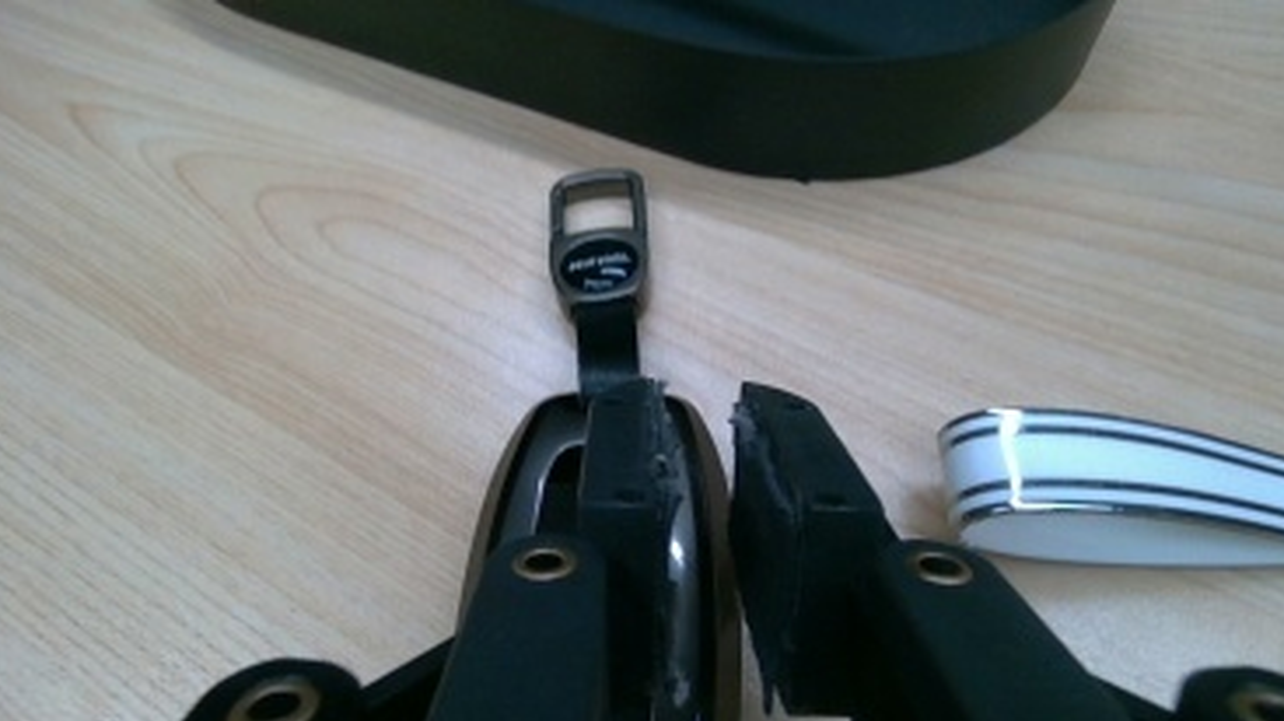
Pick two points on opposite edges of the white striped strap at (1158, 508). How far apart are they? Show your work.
Real size ≈ 2.2 cm
Edges: (1155, 566), (1163, 423)
Apparent size = √((1163 - 1155)² + (566 - 423)²) = 143 px
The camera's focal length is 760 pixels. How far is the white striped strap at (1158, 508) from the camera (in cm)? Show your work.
Depth = focal length · real size / apparent size = 760 · 2.2 / 143 = 11.7 cm
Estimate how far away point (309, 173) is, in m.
0.186
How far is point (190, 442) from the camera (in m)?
0.146
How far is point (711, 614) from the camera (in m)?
0.085
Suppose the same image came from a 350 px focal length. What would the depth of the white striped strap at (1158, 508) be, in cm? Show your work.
Depth = focal length · real size / apparent size = 350 · 2.2 / 143 = 5.4 cm
